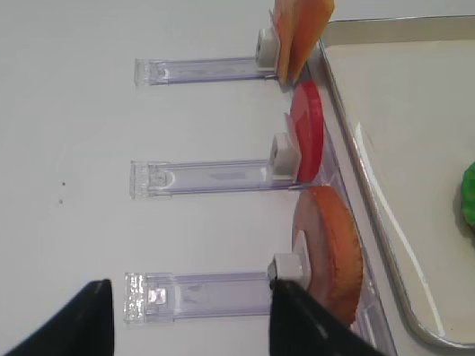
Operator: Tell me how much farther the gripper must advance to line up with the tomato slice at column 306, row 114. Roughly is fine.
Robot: Approx. 23 cm.
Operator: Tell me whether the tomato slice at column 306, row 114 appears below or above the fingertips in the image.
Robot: Above.
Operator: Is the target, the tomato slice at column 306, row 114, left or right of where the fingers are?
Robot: Right.
